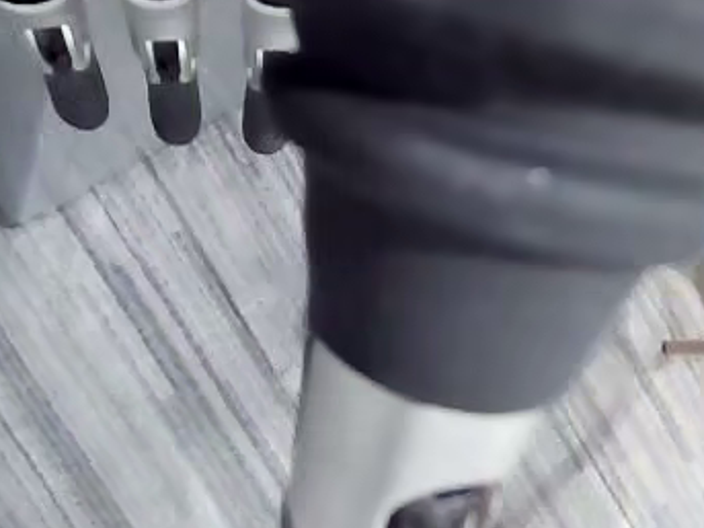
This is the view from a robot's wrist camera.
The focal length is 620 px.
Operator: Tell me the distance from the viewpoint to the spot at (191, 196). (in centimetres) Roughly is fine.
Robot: 59 centimetres
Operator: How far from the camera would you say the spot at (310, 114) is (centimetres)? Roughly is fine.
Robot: 6 centimetres
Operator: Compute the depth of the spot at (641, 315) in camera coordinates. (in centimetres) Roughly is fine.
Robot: 87 centimetres
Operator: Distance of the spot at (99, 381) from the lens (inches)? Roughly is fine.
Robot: 21 inches
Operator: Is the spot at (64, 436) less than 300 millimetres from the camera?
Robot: no
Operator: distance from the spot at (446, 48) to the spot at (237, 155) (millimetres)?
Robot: 597 millimetres
